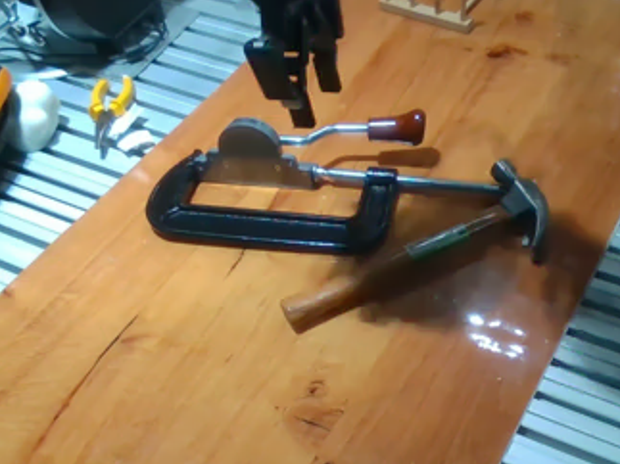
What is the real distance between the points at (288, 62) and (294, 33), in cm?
2.6
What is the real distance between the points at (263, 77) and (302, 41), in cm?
4.8
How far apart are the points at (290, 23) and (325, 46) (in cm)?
7.0
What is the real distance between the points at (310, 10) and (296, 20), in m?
0.026
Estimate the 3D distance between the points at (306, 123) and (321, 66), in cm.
7.2
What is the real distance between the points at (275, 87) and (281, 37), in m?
0.043
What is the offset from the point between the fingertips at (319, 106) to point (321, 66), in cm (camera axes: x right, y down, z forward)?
0.2, -3.9, 0.2
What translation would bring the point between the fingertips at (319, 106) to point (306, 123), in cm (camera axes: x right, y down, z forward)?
-0.8, 2.3, -3.4
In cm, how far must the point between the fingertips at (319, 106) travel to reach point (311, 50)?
5.2
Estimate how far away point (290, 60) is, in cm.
77.7
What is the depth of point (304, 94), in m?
0.796
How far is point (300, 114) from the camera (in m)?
0.804
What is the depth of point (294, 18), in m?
0.763
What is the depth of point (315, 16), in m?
0.788
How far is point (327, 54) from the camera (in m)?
0.837
